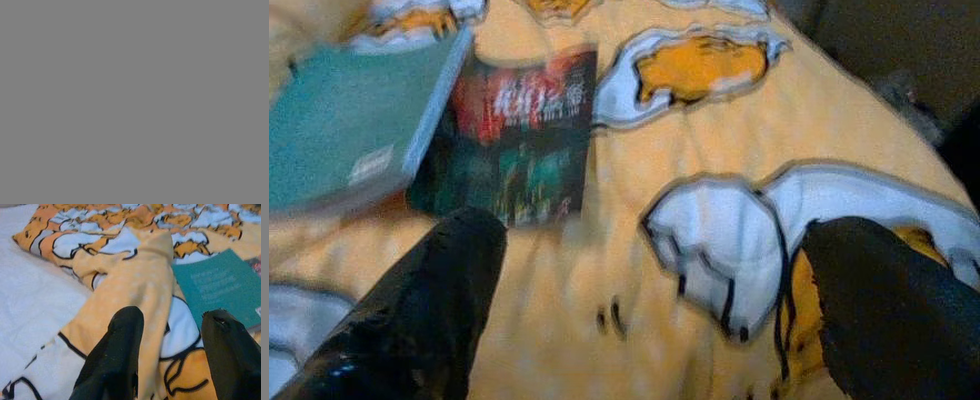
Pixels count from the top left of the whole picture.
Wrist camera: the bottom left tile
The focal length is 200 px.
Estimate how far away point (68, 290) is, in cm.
41.2
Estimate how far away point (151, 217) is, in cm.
71.6
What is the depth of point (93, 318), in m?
0.28
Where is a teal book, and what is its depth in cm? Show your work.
Location: (228, 290)
Edges: (190, 309), (260, 278)
Size in pixels = √((260 − 190)² + (309 − 278)²) = 77 px
Actual size ≈ 13.5 cm
Distance = focal length × actual size / size in pixels = 200 × 13.5 / 77 = 35.1 cm
